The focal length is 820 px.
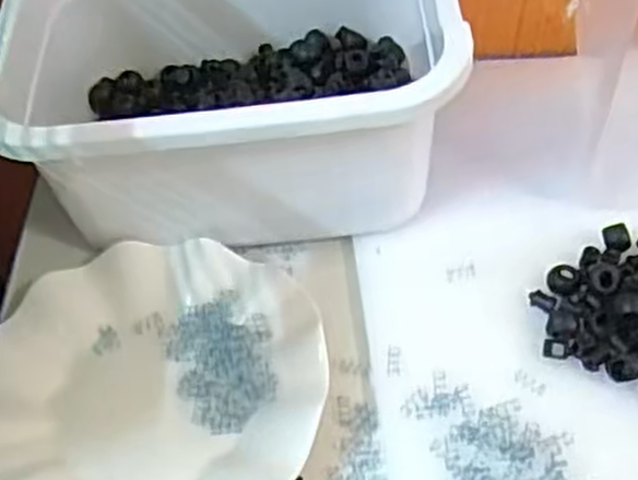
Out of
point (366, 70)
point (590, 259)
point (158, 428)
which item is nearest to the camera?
point (158, 428)

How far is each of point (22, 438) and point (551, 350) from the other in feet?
0.90

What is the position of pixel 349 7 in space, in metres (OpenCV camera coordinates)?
(0.019, -0.152, 0.543)

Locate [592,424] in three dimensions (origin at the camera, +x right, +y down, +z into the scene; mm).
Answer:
(133, 90, 403)

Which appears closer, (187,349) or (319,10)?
(187,349)

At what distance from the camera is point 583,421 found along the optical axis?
404mm

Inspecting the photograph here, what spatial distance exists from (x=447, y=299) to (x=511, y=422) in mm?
81

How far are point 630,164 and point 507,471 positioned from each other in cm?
29.3

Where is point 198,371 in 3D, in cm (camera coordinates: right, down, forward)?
(-6.4, 7.0, 43.5)

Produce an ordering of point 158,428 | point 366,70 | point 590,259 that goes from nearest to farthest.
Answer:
point 158,428 → point 590,259 → point 366,70

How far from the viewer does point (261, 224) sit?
472 mm

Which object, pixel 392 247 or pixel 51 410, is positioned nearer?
pixel 51 410

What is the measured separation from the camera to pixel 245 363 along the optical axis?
1.417 feet

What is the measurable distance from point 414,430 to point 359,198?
13.6 centimetres

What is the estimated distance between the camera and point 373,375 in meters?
0.43

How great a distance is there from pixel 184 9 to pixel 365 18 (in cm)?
12.0

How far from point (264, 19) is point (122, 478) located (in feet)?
1.02

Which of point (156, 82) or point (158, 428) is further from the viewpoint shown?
point (156, 82)

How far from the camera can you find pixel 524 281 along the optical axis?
45.9cm

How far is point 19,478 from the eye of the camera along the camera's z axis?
388 millimetres

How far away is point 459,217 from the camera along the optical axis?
0.49 m

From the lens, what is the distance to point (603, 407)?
0.41m

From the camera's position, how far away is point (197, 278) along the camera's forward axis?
0.47 m
